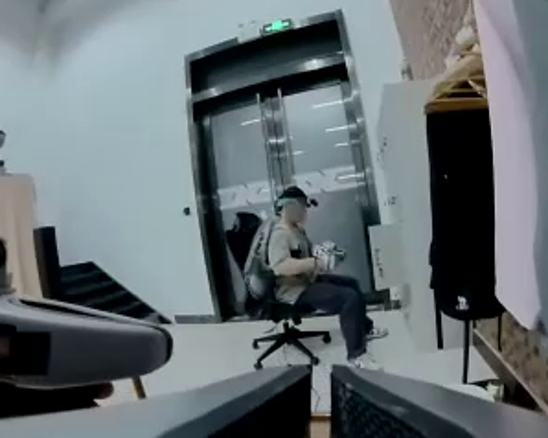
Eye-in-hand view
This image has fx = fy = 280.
Question: What's the camera depth reading for the spot at (164, 297)?
Answer: The depth is 3.40 m.

Question: Can you tell how far the spot at (188, 179) is from the camera?
Answer: It's roughly 3.21 m from the lens.

Question: Can you estimate how far the spot at (164, 297) is from the spot at (188, 179)?
Answer: About 1.48 m.

